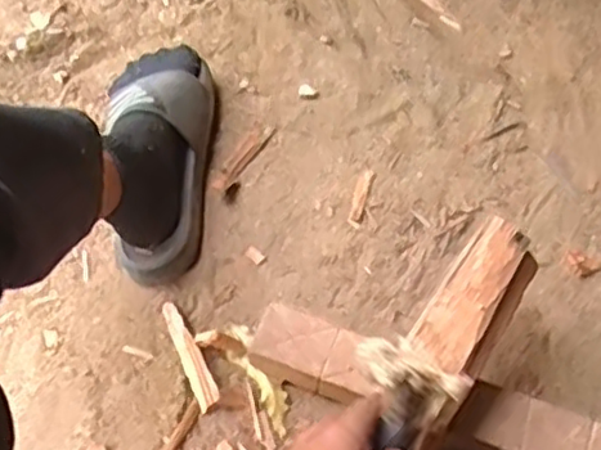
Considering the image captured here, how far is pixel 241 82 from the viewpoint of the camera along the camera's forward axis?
34.82 inches

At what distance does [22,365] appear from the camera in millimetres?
723

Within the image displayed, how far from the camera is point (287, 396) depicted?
68.7 centimetres

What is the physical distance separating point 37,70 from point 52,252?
47.4cm

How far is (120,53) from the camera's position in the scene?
928 millimetres

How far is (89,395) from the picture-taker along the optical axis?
0.70m

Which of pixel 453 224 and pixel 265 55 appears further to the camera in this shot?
pixel 265 55

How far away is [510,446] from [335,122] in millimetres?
384

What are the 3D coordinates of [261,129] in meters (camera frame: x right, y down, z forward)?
(-0.041, -0.103, 0.853)

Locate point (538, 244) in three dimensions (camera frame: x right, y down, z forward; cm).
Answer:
(23.1, 1.9, 78.1)

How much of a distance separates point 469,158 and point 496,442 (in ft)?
1.01

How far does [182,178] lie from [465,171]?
0.943ft

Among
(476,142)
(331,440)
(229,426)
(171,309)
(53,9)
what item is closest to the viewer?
(331,440)

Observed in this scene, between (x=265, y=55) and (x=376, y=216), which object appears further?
(x=265, y=55)

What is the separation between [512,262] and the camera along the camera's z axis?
62.0 centimetres

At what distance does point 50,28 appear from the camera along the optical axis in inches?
37.03

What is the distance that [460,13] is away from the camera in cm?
95.2

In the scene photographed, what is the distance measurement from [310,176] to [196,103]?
0.14 m

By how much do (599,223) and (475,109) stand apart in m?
0.18

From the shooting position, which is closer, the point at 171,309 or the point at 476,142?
the point at 171,309

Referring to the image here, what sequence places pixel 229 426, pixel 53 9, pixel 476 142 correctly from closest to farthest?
1. pixel 229 426
2. pixel 476 142
3. pixel 53 9

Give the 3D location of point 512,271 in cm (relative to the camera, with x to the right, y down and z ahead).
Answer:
(16.4, 3.6, 61.9)

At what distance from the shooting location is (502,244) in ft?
2.04
